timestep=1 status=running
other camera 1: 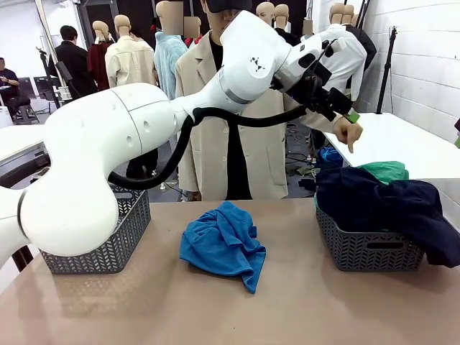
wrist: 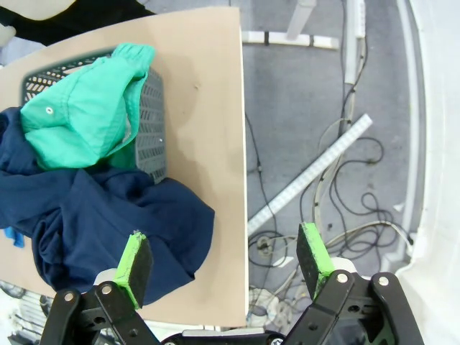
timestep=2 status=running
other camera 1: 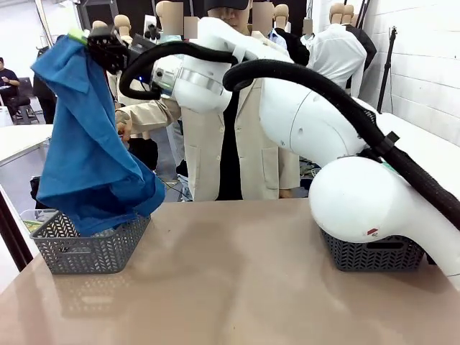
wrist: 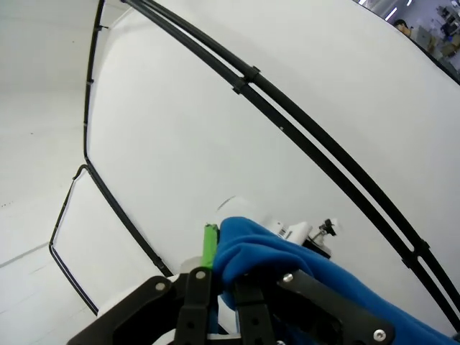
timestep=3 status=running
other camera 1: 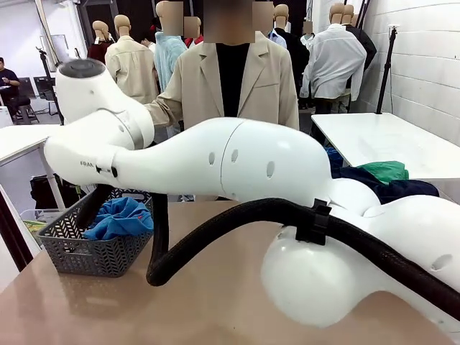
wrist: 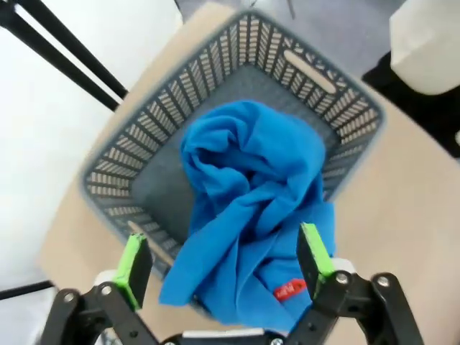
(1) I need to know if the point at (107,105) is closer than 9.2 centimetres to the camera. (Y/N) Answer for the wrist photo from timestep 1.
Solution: N.
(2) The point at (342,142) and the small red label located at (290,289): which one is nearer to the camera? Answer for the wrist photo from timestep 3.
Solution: The small red label located at (290,289).
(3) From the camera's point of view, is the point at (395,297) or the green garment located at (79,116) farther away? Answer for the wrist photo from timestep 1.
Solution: The green garment located at (79,116).
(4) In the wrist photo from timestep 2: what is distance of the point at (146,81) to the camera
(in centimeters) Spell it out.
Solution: Ninety centimetres.
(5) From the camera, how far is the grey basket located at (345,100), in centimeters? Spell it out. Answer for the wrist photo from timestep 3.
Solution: Thirty-one centimetres.
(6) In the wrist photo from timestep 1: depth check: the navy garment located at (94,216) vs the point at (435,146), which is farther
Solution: The point at (435,146).
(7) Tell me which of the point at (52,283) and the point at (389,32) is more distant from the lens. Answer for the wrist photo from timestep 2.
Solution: The point at (52,283).
